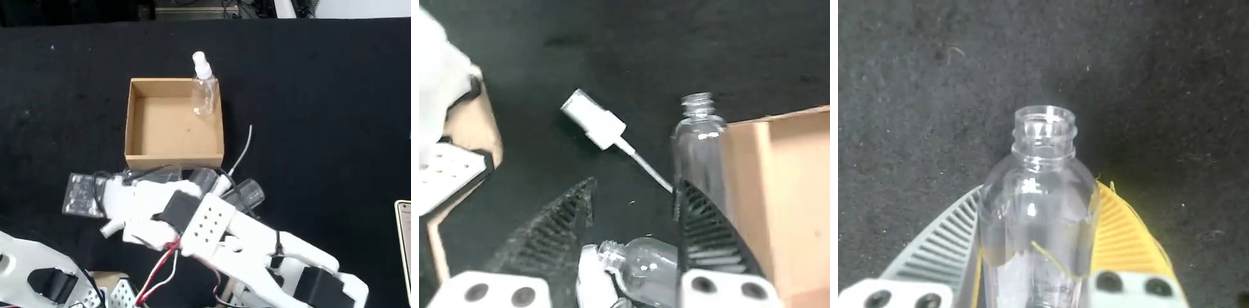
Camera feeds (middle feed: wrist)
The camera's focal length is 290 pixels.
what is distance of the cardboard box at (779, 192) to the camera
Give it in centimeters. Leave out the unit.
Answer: 23.3
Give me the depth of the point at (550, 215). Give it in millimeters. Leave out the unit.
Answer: 107
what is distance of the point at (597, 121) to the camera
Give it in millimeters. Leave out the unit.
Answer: 201
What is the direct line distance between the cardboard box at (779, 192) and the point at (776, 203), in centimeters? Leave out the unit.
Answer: 0.9
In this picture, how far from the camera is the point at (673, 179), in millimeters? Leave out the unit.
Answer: 222
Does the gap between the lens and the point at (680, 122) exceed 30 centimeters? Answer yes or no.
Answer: no
